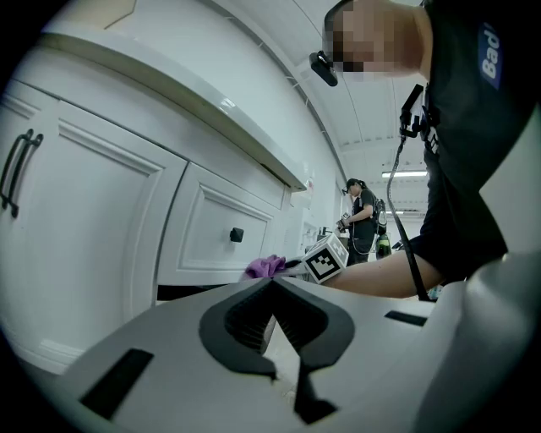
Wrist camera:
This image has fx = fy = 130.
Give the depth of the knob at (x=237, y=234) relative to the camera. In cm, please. about 26.7 cm
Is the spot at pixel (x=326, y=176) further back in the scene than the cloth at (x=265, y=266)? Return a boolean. true
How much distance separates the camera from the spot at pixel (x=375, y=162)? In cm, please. about 269.4 cm
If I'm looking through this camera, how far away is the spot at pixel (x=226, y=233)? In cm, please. about 26.8 cm
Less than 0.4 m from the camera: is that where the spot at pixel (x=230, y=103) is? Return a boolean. true
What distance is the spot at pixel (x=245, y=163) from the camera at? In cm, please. about 29.9 cm
